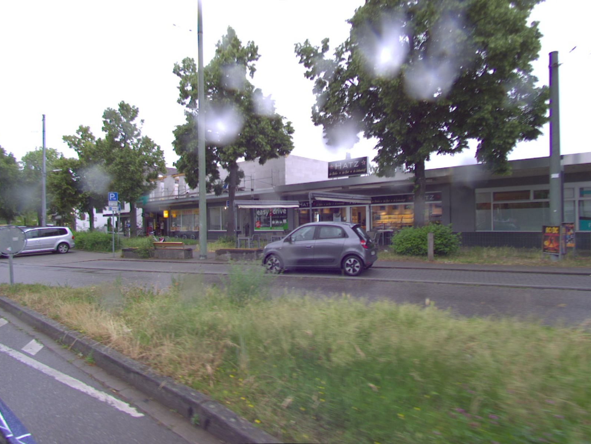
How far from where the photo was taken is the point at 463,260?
40.5 ft

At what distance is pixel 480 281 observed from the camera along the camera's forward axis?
9.09 meters

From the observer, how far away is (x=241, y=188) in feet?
97.5

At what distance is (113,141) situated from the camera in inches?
1144

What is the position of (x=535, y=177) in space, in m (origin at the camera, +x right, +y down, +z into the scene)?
(10.93, -1.97, 17.12)

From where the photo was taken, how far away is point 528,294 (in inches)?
291

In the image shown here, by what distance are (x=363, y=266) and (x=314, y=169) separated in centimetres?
1958

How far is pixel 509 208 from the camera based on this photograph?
19293 millimetres

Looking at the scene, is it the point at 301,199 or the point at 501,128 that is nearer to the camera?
the point at 501,128

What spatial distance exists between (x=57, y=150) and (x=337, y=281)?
51.6m

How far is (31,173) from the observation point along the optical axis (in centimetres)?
4607

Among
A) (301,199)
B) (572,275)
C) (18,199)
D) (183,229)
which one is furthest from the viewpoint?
(18,199)

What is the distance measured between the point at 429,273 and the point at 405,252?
3724mm

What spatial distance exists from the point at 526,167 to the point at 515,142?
4.39 metres

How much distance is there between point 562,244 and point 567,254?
0.72m

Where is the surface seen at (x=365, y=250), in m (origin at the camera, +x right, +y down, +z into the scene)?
(1.99, 0.78, 10.51)

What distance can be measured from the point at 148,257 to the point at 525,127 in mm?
15925

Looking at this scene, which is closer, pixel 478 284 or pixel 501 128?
pixel 478 284

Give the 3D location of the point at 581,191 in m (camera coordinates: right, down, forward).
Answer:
(12.25, -1.29, 16.16)

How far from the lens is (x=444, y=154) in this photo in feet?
47.3

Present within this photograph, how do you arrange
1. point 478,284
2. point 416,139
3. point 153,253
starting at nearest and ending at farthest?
point 478,284 → point 416,139 → point 153,253

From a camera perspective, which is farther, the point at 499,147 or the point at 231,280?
the point at 499,147

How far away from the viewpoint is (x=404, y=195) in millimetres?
21271
